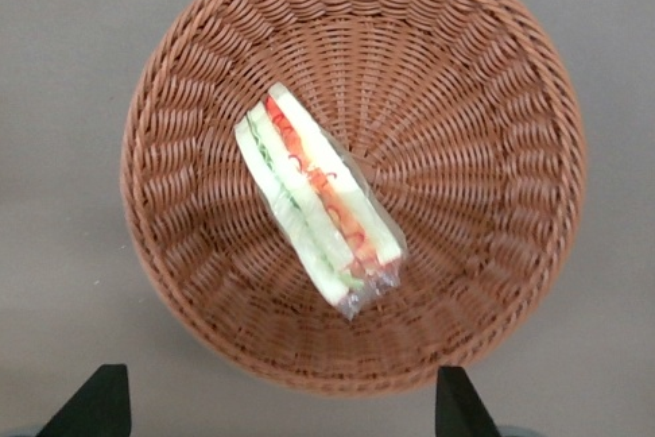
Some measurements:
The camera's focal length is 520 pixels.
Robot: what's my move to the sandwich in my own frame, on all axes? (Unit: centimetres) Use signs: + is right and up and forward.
(1.0, 3.7, 12.8)
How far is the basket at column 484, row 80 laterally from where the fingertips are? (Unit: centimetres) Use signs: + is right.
12.1
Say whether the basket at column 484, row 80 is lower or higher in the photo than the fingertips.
higher
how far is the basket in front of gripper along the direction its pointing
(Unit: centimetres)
20.9
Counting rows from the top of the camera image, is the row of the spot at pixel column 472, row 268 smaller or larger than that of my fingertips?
smaller
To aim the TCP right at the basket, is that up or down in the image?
up
